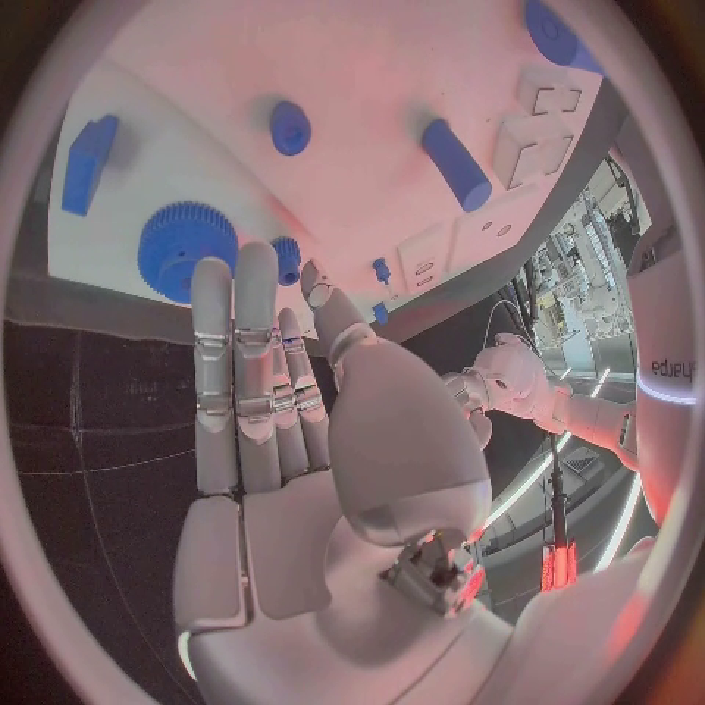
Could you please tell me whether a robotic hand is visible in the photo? Yes, it is.
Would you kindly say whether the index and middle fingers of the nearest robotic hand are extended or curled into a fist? They are extended.
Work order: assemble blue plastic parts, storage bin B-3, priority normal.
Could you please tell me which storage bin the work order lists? The work order lists storage bin B-3.
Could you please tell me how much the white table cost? Sorry, the photo can't show that.
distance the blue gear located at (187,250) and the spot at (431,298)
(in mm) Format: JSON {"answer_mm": 375}
